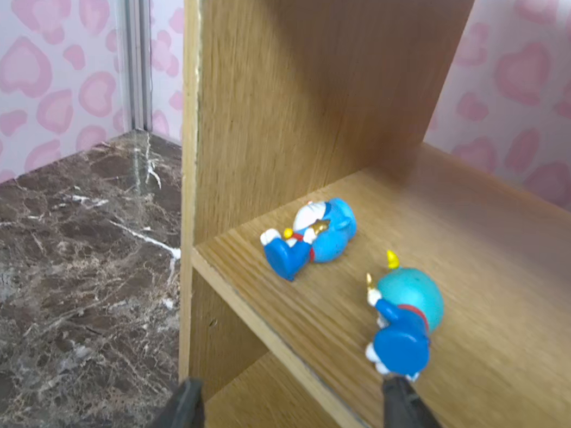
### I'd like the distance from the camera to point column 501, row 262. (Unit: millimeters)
220 millimeters from the camera.

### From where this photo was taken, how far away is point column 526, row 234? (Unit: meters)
Close to 0.251 meters.

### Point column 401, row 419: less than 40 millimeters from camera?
no

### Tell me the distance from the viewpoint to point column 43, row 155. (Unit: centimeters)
55.9 centimeters from the camera.

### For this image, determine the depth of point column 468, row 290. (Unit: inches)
Maybe 7.7 inches.

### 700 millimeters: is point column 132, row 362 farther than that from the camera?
no

